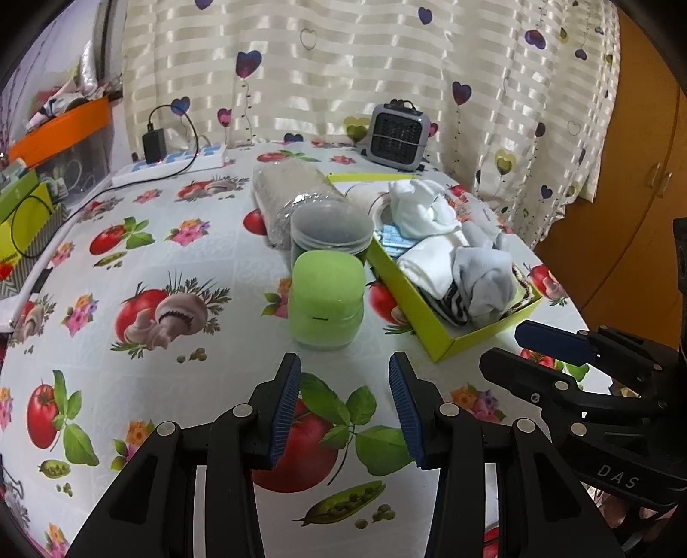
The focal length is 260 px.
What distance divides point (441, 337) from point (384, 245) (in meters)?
0.114

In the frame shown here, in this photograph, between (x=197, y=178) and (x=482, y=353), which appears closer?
(x=482, y=353)

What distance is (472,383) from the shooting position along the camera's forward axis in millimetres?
191

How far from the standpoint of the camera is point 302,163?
0.282 m

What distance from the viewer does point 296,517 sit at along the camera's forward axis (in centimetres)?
11.3

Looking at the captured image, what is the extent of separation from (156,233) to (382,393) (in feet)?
1.045

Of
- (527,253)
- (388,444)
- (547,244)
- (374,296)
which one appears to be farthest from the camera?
(547,244)

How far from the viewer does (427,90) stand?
1.629 feet

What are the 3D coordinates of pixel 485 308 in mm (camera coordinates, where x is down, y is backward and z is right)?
(14, -193, 116)

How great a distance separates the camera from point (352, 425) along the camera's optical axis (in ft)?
0.530

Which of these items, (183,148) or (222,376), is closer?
(222,376)

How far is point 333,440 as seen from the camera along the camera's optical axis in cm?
15.3

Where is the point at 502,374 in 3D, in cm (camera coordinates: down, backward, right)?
(4.2, -11.0, 8.0)

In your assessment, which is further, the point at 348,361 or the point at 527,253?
the point at 527,253

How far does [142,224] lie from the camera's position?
281 mm

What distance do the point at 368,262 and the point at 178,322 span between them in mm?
194

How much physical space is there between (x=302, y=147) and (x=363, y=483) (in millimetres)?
611

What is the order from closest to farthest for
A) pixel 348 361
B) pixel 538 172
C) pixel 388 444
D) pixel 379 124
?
pixel 388 444, pixel 348 361, pixel 379 124, pixel 538 172

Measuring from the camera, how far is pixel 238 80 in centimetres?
38.9

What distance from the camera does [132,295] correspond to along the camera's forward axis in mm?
204

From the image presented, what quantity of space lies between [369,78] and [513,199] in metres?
0.695

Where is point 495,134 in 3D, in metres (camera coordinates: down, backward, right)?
(-0.397, -0.499, 0.385)

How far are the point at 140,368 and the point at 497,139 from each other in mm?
835
